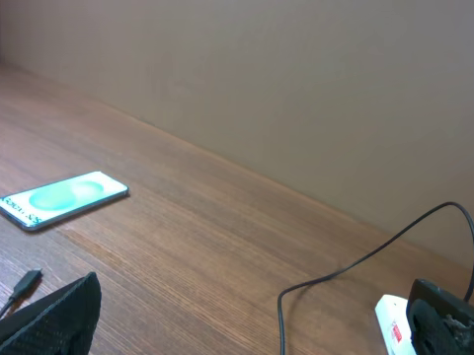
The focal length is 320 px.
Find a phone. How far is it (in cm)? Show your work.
Location: (39, 206)
Opposite edges: (7, 216), (123, 184)
Size in the image = √((123 − 7)² + (216 − 184)²) = 120 px
Actual size ≈ 14.5 cm
Distance from the camera = focal length × actual size / size in the image = 320 × 14.5 / 120 = 38.7 cm
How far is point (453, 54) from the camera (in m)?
0.492
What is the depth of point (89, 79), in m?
0.783
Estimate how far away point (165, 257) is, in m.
0.372
